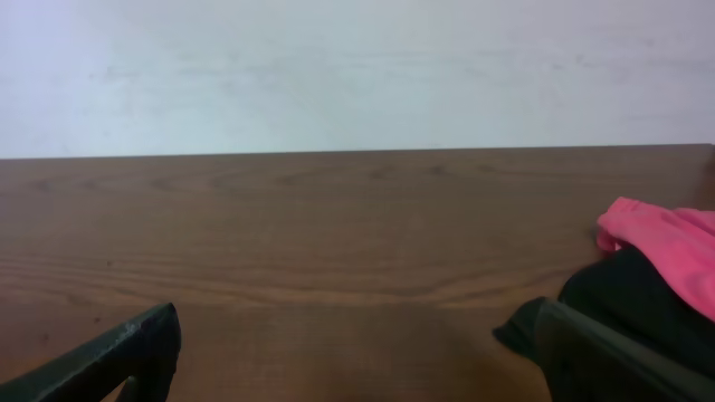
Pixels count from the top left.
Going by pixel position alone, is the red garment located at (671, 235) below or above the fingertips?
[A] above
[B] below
A
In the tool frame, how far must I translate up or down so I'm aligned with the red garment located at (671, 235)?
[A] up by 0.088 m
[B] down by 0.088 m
B
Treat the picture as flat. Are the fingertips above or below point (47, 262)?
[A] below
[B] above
A
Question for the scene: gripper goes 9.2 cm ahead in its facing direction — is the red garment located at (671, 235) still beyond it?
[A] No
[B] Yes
B
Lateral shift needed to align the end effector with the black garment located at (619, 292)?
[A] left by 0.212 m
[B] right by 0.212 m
B
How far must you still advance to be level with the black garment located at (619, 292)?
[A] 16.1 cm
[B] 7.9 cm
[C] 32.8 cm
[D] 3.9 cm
A
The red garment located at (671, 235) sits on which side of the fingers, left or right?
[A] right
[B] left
A
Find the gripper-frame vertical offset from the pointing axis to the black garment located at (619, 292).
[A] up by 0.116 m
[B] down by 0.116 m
B
